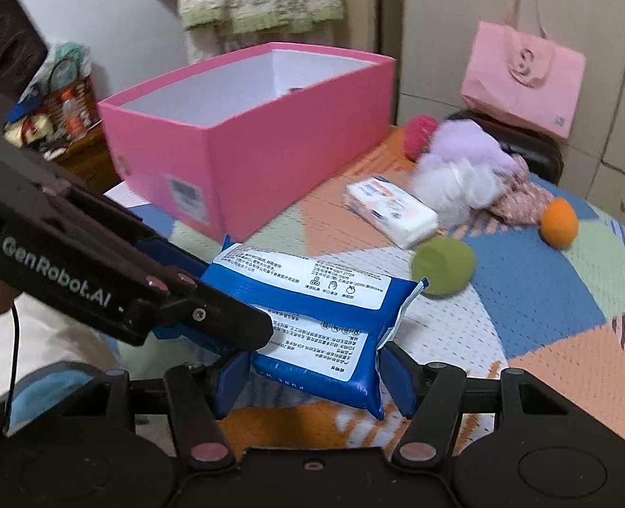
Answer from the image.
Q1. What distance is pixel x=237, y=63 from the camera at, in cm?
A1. It's 44.1 centimetres away.

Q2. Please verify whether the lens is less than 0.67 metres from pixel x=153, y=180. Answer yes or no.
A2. Yes.

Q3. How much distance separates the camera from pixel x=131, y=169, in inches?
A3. 13.2 inches, roughly.

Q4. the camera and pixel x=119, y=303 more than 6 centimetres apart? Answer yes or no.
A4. Yes.

